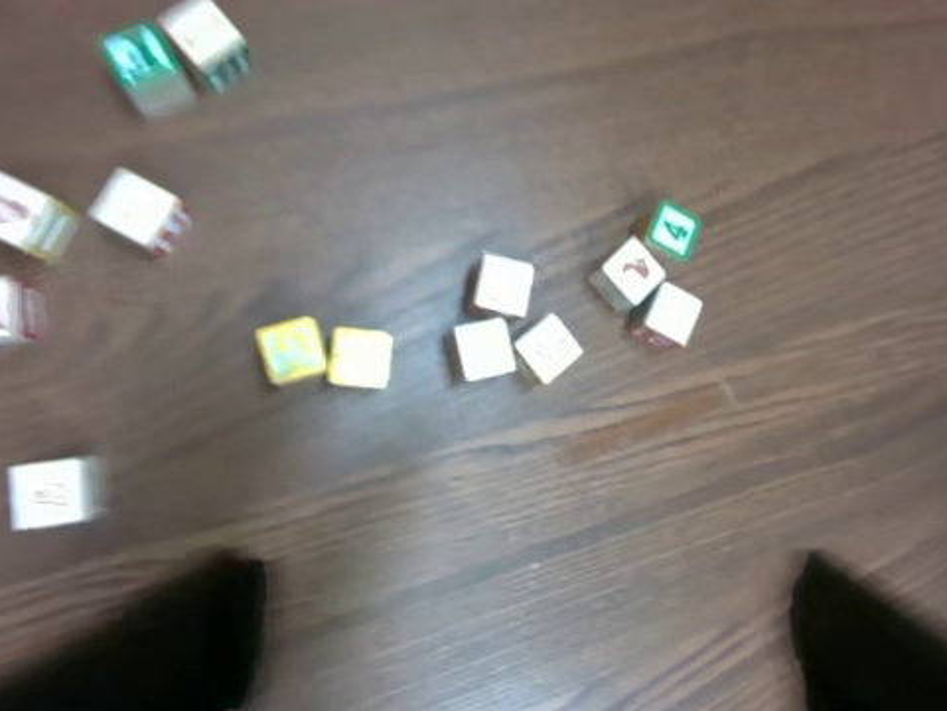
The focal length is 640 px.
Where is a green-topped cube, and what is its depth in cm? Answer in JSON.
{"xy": [139, 56], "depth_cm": 32.6}
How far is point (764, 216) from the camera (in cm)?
44.6
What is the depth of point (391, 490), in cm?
37.1
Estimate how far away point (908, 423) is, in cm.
46.2
